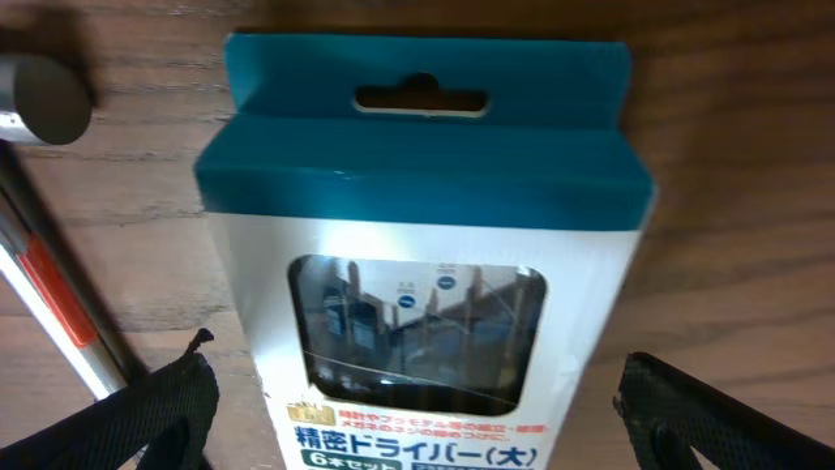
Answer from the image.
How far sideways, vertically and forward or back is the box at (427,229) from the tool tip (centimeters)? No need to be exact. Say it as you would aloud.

right: zero centimetres, up: four centimetres, back: one centimetre

